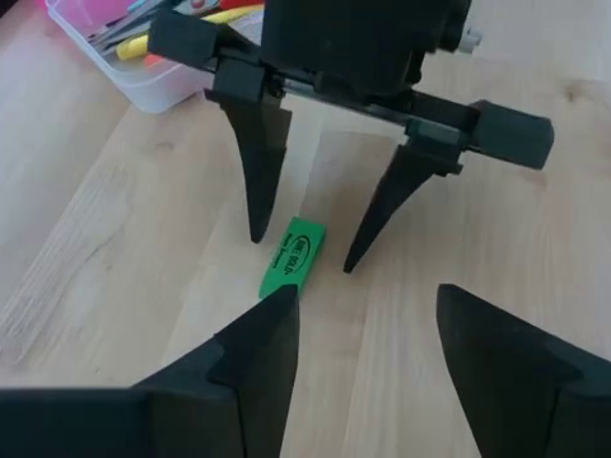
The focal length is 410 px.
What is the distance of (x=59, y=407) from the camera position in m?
0.037

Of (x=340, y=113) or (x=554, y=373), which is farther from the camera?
(x=340, y=113)

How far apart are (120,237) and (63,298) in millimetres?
43

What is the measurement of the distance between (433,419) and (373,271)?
0.076 meters

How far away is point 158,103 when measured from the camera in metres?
0.285

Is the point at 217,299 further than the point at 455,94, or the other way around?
the point at 455,94

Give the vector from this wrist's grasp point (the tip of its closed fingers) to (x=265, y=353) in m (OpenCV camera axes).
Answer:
(-0.024, 0.002, -0.035)

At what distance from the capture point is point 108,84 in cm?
31.4

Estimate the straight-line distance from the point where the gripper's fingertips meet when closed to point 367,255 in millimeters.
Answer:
117

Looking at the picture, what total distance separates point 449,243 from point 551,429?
0.563ft

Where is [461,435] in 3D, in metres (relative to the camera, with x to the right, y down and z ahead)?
(0.068, 0.090, 0.174)

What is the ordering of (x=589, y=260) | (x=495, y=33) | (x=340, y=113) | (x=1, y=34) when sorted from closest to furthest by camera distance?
(x=589, y=260) → (x=340, y=113) → (x=495, y=33) → (x=1, y=34)

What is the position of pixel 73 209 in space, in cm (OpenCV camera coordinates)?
(-14.0, -1.2, 25.7)

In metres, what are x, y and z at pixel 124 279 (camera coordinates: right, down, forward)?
(-0.098, 0.027, 0.229)

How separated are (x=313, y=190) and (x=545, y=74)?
0.632ft

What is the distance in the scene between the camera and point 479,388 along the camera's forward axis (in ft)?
0.264

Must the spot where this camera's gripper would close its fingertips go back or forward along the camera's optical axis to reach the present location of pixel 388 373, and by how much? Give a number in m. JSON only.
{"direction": "forward", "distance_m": 0.082}

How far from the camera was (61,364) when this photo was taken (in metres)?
0.208

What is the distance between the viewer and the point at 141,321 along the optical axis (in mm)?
215

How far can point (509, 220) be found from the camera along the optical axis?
0.744 feet

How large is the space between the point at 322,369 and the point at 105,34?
0.989ft

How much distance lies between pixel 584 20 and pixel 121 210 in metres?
0.371

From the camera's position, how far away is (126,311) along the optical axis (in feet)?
0.719

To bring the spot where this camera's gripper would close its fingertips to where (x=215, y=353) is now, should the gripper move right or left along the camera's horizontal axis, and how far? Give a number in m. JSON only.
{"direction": "left", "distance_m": 0.032}

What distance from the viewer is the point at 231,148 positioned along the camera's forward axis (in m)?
0.272

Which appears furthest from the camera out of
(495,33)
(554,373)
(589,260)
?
(495,33)

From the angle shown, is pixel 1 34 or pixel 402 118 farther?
pixel 1 34
